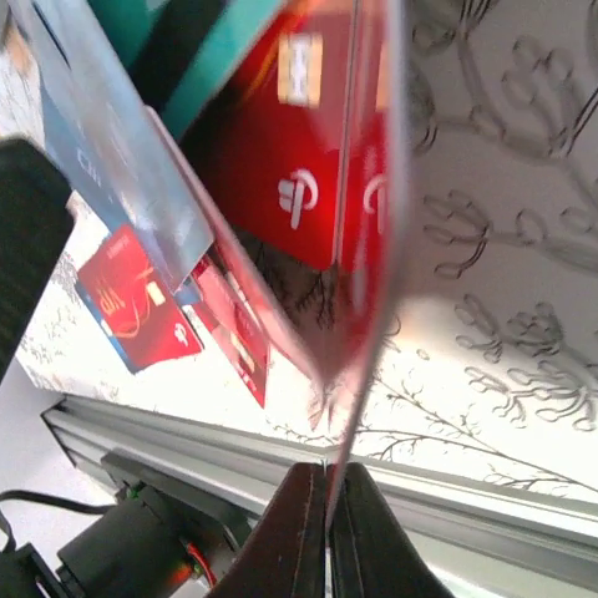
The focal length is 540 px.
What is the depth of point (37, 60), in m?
0.173
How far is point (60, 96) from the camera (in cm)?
17.3
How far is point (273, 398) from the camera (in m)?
0.177
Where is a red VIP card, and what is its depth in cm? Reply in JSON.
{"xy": [145, 323], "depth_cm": 22.3}
